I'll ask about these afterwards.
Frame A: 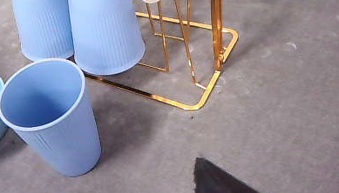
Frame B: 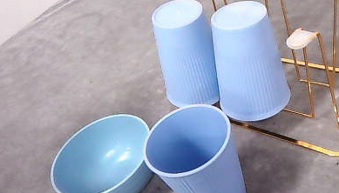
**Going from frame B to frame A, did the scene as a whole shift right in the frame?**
no

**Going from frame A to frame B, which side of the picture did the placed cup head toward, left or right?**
right

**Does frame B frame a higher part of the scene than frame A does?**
yes

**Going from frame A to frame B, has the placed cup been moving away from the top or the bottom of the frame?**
the top

